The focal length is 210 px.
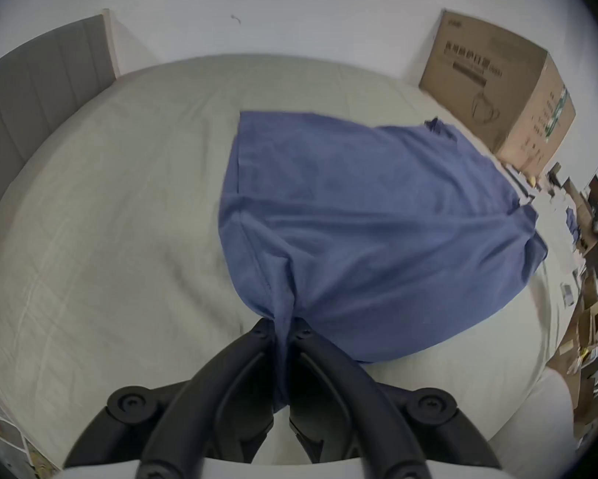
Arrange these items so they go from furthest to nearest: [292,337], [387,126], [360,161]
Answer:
1. [387,126]
2. [360,161]
3. [292,337]

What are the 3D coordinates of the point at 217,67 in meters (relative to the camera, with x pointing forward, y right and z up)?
(0.525, -0.273, 0.599)

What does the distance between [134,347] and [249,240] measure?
13.5 cm

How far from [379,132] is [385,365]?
0.351 m

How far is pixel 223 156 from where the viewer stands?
0.241 meters

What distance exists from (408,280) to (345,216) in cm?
8.6

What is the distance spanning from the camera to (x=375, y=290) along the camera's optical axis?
0.550 ft

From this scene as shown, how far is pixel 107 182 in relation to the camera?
19.7 centimetres

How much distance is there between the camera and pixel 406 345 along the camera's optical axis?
14.8 cm

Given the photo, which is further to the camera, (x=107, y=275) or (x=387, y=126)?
(x=387, y=126)

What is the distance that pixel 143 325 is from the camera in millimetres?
129

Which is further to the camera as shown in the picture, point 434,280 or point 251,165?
point 251,165

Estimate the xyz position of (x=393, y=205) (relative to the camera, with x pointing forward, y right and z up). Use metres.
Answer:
(0.224, 0.110, 0.038)

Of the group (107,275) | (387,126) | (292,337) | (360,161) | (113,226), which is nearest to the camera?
(292,337)

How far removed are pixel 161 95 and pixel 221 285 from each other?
523 mm

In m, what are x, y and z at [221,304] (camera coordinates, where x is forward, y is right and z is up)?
(0.152, -0.060, -0.051)

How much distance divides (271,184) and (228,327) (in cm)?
14.5

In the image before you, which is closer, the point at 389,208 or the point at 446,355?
the point at 446,355

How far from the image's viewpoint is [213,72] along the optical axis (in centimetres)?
47.8

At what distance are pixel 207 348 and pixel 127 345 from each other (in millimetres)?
71

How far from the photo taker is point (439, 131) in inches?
14.94

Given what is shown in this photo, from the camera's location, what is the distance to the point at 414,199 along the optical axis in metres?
0.237

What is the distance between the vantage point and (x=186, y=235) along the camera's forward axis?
17.7 centimetres
